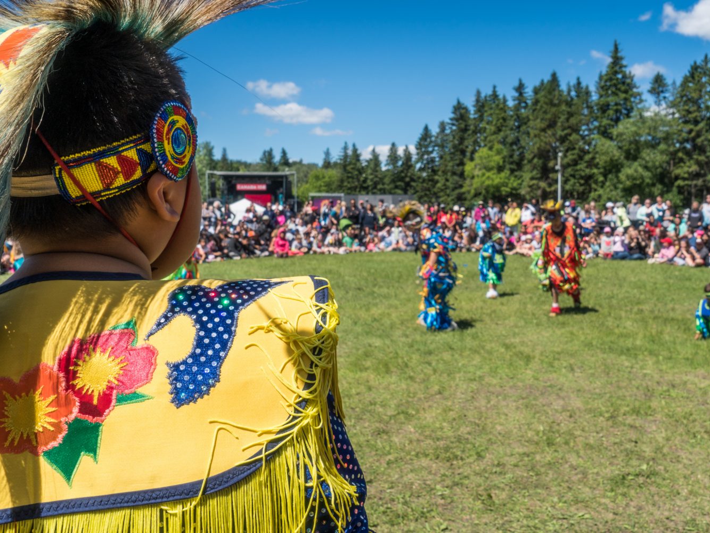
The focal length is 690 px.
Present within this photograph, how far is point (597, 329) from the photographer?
875 centimetres

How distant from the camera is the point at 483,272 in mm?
11890

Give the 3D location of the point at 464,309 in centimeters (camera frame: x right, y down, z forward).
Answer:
(172, 67, 1064)

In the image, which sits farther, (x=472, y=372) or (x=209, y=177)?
(x=209, y=177)

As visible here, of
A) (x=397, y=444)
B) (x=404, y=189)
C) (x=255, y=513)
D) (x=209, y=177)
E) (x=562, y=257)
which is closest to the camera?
(x=255, y=513)

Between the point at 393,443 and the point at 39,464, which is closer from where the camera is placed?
the point at 39,464

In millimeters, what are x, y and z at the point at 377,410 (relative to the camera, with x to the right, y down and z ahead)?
(196, 1195, 5723)

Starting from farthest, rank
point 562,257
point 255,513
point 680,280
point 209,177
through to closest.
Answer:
point 209,177 > point 680,280 > point 562,257 > point 255,513

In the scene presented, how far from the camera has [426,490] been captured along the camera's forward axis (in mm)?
4177

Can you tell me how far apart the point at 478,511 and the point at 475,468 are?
596mm

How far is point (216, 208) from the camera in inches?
1027

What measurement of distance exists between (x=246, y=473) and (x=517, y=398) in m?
5.23

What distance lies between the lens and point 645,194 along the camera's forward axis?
4844cm

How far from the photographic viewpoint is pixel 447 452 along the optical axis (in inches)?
187

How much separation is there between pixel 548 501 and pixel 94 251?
3509 millimetres

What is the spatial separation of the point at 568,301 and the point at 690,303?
1972 millimetres

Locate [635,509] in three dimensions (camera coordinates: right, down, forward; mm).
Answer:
(1601, 1388, 3808)

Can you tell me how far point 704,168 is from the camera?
4487 cm

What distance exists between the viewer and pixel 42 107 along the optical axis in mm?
1022

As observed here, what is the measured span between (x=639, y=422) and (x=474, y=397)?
1.41 metres

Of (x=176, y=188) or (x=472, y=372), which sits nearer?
(x=176, y=188)

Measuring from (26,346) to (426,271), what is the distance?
8.13 m

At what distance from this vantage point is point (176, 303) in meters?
1.04
